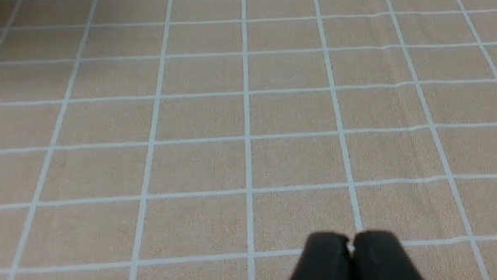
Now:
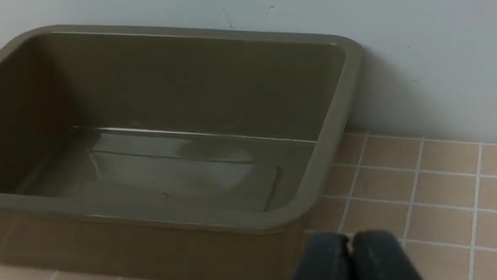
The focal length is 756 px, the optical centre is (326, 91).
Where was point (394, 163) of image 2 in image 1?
out of view
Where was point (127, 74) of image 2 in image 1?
out of view
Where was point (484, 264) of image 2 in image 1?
[180, 35]
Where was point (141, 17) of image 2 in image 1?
out of view
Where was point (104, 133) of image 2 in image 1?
out of view
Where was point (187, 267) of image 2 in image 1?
out of view
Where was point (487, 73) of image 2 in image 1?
out of view
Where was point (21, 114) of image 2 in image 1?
out of view
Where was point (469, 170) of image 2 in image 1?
out of view
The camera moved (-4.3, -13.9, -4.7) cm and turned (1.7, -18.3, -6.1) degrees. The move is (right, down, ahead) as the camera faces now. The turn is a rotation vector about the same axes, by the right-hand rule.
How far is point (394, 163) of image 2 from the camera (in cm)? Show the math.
In image 1: out of view, so can't triangulate
Depth by eye ≈ 60.9 cm
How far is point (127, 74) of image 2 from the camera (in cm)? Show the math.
In image 1: out of view, so can't triangulate
Depth by eye ≈ 64.9 cm
